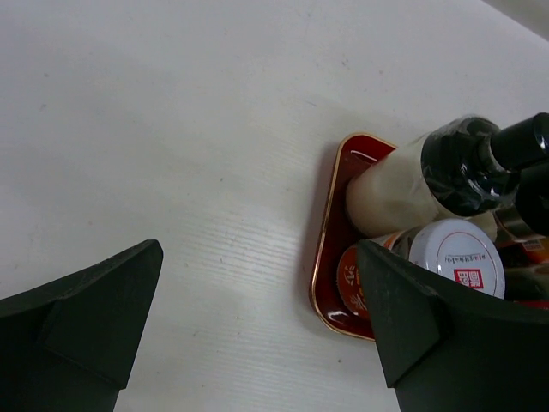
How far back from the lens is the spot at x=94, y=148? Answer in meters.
approximately 0.231 m

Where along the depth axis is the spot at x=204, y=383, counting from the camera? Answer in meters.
approximately 0.217 m

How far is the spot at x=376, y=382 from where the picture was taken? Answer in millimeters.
approximately 259 mm

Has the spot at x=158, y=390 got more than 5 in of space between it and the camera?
yep

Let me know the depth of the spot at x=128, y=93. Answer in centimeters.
approximately 24.8 cm

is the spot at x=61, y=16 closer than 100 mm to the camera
nope

